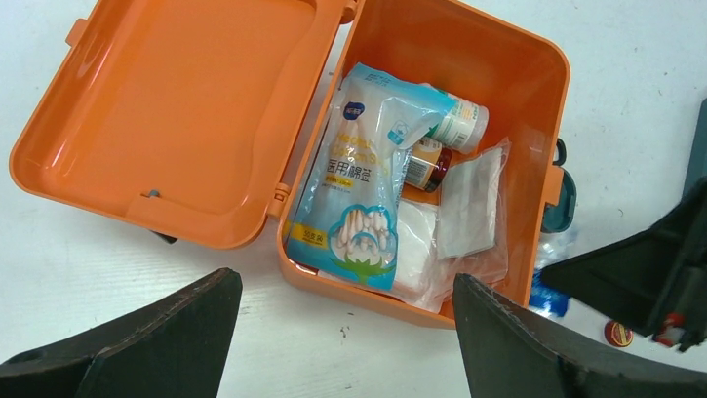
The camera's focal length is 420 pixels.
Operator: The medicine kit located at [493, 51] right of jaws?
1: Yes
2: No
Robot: 1
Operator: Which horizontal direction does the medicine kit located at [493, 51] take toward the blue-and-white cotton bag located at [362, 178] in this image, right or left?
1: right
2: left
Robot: 2
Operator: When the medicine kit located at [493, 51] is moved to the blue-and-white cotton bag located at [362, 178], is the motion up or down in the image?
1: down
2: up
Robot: 1
